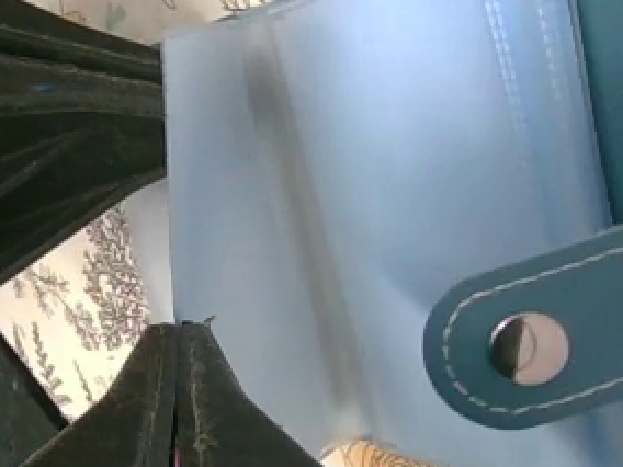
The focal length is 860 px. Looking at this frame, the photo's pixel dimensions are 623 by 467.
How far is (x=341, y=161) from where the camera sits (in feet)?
0.551

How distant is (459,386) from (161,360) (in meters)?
0.040

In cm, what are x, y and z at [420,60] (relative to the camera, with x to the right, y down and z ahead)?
(1.8, -2.9, 15.0)

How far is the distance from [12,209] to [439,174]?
0.095 meters

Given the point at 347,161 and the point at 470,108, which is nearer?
the point at 470,108

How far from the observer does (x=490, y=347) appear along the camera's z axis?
0.113 m

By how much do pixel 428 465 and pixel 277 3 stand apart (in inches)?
4.13

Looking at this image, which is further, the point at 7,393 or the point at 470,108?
the point at 7,393

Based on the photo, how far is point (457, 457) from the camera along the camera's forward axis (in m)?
0.170

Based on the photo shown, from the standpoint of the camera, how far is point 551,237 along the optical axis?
0.142 m

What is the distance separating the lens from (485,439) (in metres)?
0.163

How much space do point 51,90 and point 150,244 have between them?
0.318 ft

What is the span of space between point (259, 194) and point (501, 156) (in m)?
0.050

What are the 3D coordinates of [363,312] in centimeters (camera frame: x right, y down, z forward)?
(1.0, 1.6, 17.7)

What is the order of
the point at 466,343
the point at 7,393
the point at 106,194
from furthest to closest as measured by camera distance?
the point at 7,393, the point at 106,194, the point at 466,343

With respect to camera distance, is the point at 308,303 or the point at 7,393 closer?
the point at 308,303

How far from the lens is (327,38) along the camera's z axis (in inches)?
6.42

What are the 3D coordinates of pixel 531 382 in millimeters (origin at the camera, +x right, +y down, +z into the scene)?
(28, 19, 114)

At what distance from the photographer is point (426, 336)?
0.368 ft

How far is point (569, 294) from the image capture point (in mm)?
114

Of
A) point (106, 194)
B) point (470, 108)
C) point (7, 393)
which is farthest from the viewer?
point (7, 393)

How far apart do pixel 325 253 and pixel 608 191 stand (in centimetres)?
6.0

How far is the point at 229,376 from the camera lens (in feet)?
0.379
